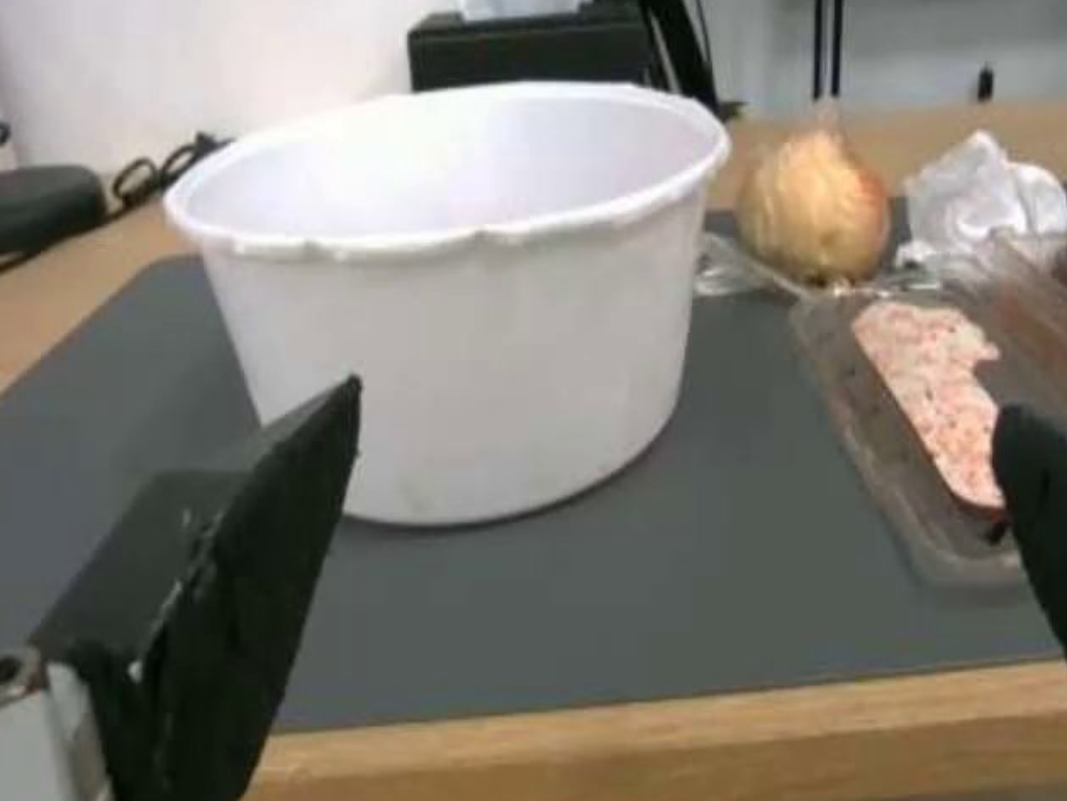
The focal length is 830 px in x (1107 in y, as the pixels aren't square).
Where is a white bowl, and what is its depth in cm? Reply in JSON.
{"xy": [477, 252], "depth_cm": 26.4}
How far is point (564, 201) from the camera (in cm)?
44.9
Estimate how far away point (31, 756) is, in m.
0.07
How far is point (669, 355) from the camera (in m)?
0.34
